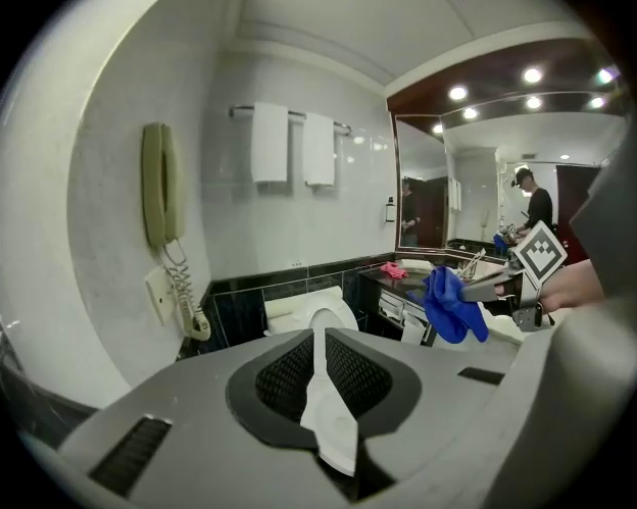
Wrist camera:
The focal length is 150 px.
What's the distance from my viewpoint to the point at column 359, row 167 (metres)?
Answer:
It's roughly 0.815 metres from the lens.
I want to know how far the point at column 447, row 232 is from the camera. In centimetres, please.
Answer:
I'd say 93.4 centimetres.
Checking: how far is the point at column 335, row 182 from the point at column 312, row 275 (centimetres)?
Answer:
Straight line: 51.5 centimetres.
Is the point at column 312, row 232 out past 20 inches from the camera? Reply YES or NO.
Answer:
YES
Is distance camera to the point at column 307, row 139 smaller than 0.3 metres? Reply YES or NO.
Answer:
NO
